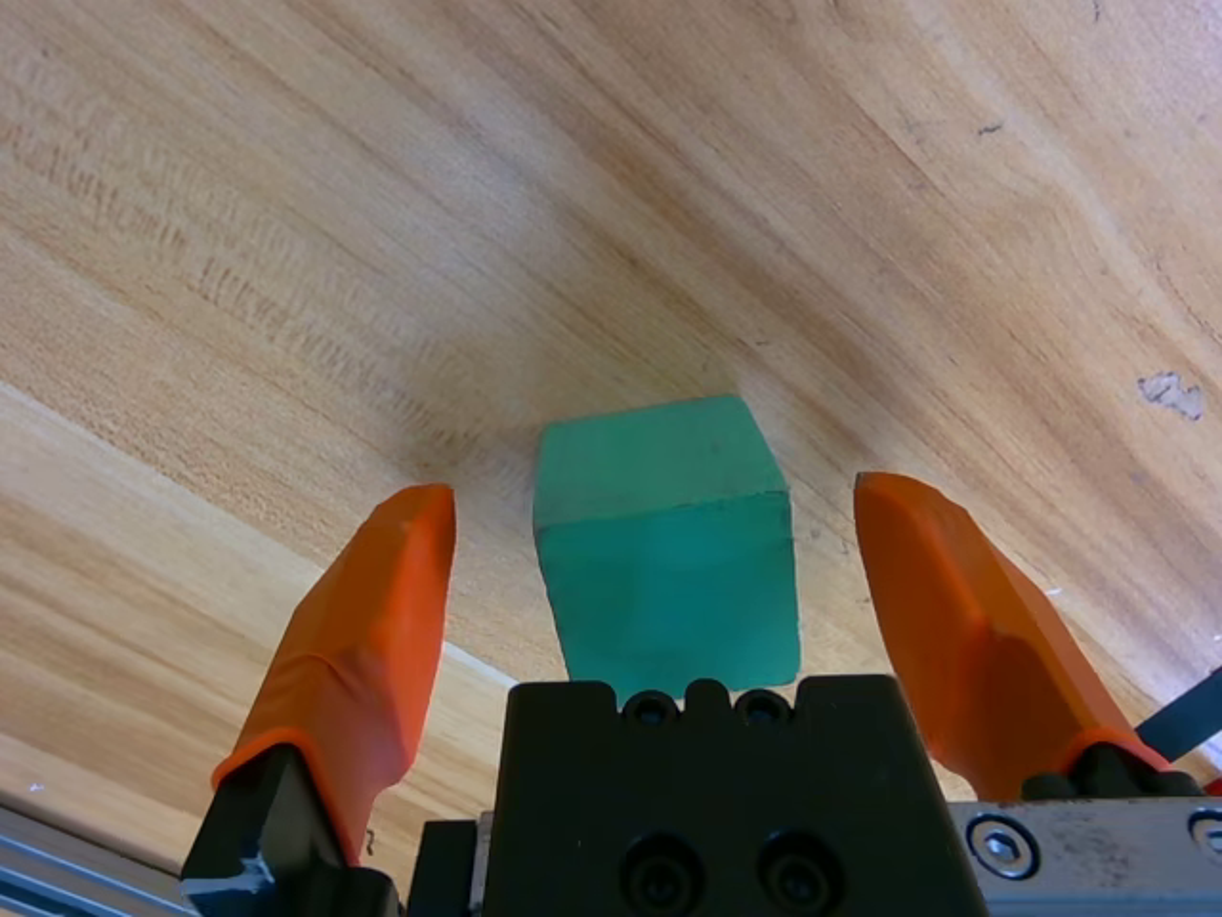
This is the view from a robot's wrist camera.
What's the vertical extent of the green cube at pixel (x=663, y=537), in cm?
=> It's 4.2 cm tall.
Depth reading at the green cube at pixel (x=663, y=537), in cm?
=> About 11.8 cm from the camera.
